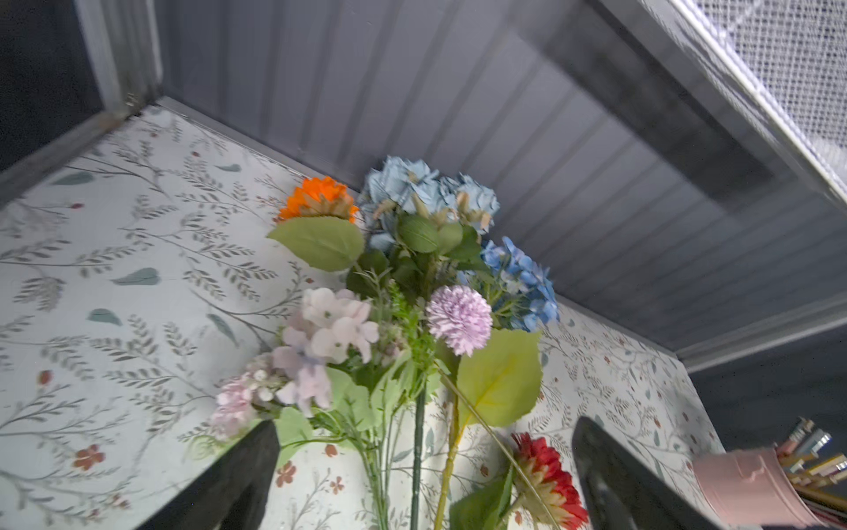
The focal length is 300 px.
how far forward must the claw go to be level with the pink flower at (x=457, y=308) 156 millimetres
Please say if the pink flower at (x=457, y=308) is on the left or right of the tool. right
